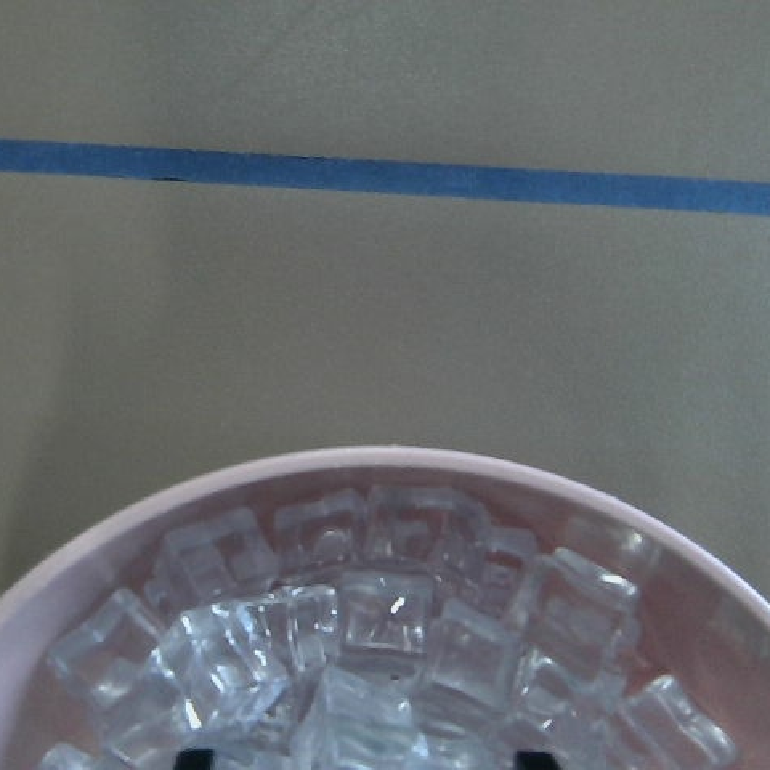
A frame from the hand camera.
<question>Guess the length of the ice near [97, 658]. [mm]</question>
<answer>28 mm.</answer>
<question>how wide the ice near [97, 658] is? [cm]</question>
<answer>1.7 cm.</answer>
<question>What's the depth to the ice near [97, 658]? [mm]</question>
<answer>184 mm.</answer>
